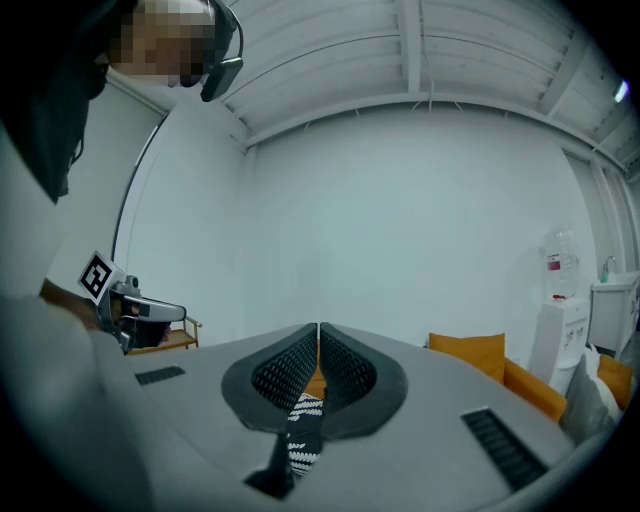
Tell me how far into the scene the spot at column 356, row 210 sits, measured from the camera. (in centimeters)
The camera is 106.6 centimeters from the spot at column 356, row 210.
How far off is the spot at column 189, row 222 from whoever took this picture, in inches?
Estimated at 39.2 inches.
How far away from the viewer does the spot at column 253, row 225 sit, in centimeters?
Roughly 139.3 centimeters from the viewpoint.
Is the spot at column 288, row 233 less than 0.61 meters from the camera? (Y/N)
N
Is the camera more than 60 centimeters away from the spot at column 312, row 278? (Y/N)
Y
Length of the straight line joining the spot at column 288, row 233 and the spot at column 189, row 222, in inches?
Best guess: 33.4 inches.
